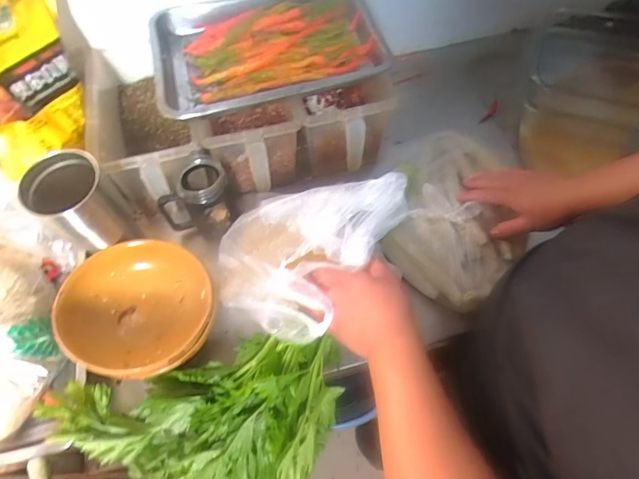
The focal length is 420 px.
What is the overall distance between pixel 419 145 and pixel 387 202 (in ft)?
1.010

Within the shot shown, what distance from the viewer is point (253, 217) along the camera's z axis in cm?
57.8

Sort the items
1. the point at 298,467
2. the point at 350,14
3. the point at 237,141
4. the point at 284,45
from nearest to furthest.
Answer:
1. the point at 298,467
2. the point at 237,141
3. the point at 284,45
4. the point at 350,14

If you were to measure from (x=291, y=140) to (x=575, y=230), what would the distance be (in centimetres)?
41.7

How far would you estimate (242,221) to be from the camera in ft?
1.910

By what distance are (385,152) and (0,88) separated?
1.949 feet

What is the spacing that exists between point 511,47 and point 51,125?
3.152ft

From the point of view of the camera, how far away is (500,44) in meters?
0.992

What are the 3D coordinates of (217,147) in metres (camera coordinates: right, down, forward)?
(-0.149, -0.135, 0.621)

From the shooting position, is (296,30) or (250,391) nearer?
(250,391)

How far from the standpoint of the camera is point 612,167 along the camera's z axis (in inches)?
20.68

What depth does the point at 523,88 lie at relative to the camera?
0.844 meters

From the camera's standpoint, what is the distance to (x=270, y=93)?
60.1cm

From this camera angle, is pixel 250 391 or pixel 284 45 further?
pixel 284 45

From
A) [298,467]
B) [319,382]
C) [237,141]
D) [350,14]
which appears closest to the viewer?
[298,467]

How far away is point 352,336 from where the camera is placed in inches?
17.63

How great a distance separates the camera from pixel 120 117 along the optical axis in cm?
73.2

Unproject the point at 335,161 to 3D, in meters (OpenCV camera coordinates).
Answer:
(0.030, -0.142, 0.772)

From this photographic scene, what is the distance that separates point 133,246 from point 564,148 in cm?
76.7

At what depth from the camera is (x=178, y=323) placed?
24.02 inches

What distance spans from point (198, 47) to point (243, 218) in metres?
0.330

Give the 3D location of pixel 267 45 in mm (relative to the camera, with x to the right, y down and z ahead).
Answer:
(-83, -306, 672)

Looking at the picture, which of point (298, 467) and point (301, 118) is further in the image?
point (301, 118)
